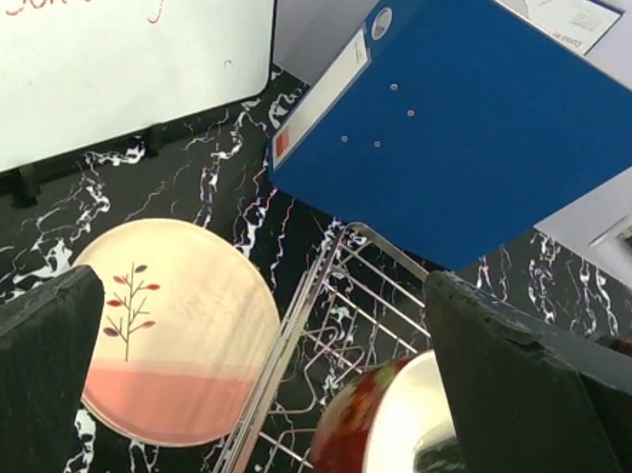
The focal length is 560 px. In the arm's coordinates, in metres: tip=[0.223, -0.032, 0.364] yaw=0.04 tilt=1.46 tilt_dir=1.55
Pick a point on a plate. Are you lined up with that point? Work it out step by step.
Plate: at (189, 330)
Where the gripper would land if lowered vertically: (51, 472)
Offset right in the image ~ 0.092 m
Offset up in the image ~ 0.123 m
Image right, in the arm's axes = (cos(yaw), sin(yaw)) = (cos(0.04), sin(0.04)) = (0.999, 0.040)
Image up, in the arm's axes = (-sin(yaw), cos(yaw)) = (-0.040, 0.999)
Move = offset right * image right + offset up * image up = 0.092 * (0.999, 0.040) + 0.123 * (-0.040, 0.999) = (0.087, 0.127) m
Goal = tip + move = (0.223, -0.032) + (0.087, 0.127) = (0.310, 0.095) m
Distance to move = sqrt(0.087**2 + 0.127**2) = 0.154 m
Lined up (within 0.02 m)? 0.154 >= 0.02, so no
